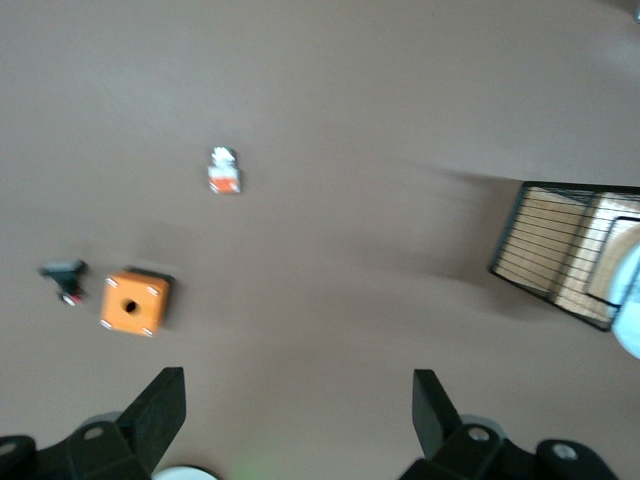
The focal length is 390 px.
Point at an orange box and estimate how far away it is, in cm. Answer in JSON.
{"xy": [136, 294], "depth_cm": 55.0}
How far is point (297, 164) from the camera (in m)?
0.590
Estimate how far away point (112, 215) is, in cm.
58.6
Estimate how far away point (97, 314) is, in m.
0.614
